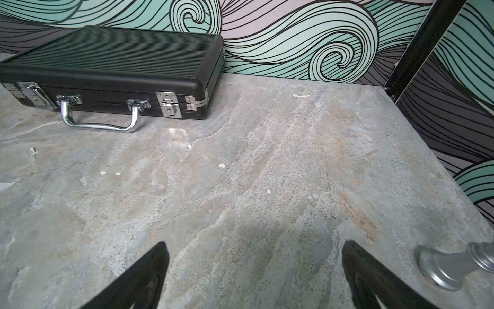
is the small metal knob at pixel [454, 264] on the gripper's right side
Yes

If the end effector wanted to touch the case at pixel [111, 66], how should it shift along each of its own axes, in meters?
Move the gripper 0.210 m to the left, 0.079 m up and 0.219 m forward.

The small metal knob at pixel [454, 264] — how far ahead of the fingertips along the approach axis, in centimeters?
Approx. 3.6 cm.

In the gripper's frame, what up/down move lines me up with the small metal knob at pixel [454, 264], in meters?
You'd move 0.065 m down.

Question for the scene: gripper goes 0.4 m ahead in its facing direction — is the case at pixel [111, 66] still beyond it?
No

